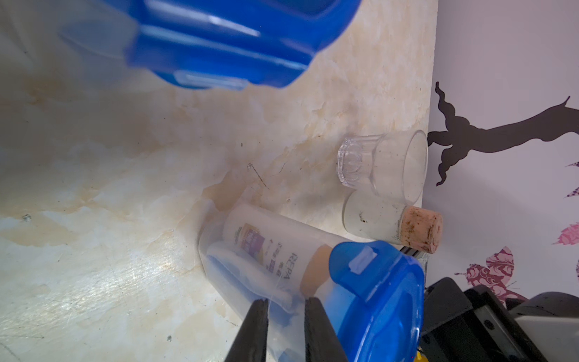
If you stretched a string from point 3,106 straight to the white bottle at 265,244, how long would it be?
149 millimetres
What's the z-distance of the white bottle at 265,244 from the camera?
156 millimetres
how far point 178,333 from point 476,112
733 millimetres
Report the depth value at point 476,112.
590 millimetres
Who's closer to the camera, point 178,333 or point 3,106?
Point 3,106
